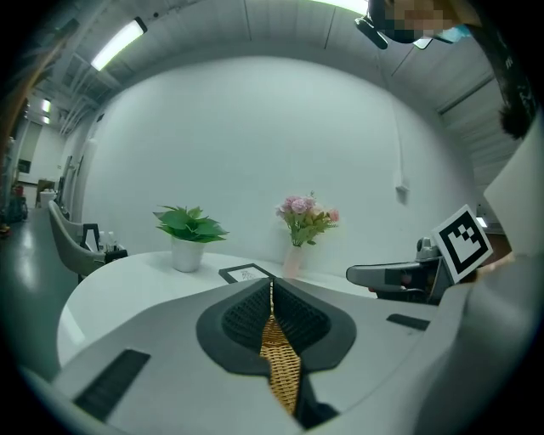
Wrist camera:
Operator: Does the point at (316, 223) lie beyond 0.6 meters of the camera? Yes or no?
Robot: no
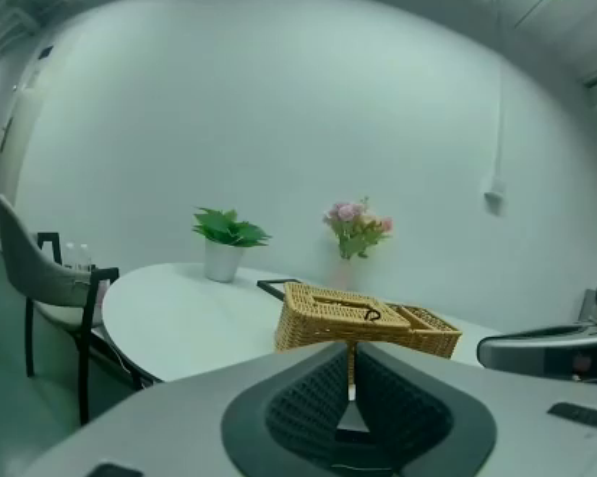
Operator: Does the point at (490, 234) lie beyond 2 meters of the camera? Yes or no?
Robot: no
